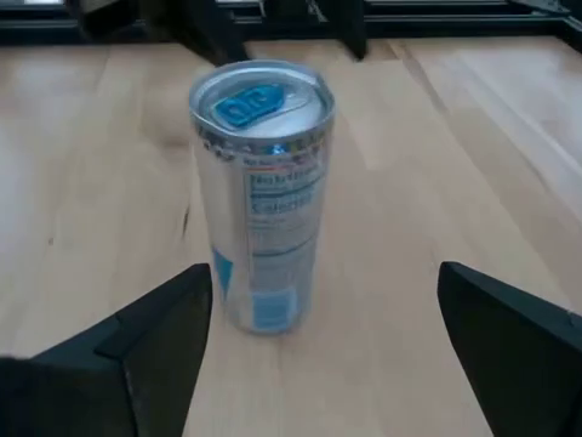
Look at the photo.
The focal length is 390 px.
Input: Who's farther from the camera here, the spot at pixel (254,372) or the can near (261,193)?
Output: The spot at pixel (254,372).
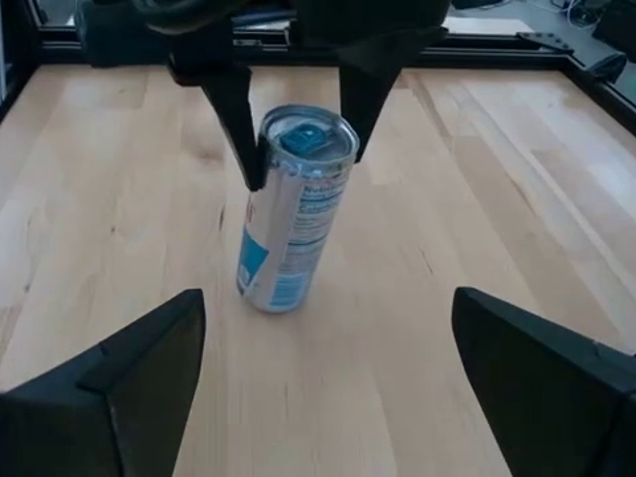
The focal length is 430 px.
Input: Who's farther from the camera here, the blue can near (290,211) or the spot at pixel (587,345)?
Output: The blue can near (290,211).
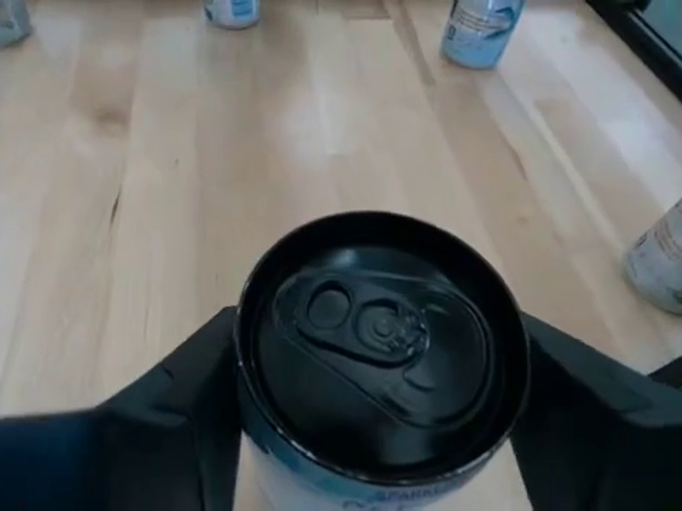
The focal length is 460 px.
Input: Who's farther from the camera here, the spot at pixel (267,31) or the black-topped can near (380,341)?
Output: The spot at pixel (267,31).
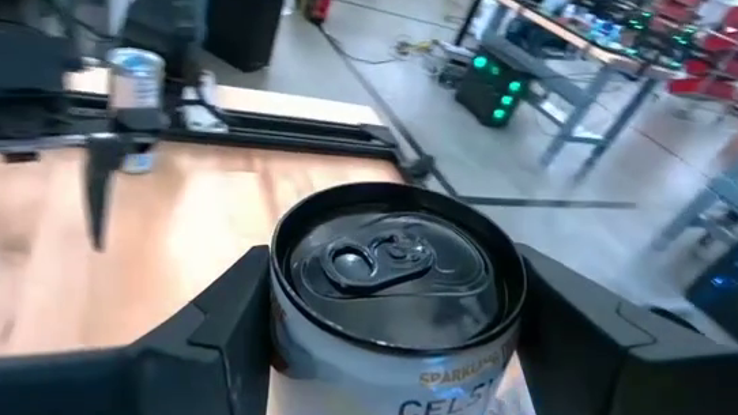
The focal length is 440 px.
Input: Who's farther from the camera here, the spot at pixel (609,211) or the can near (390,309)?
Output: The spot at pixel (609,211).
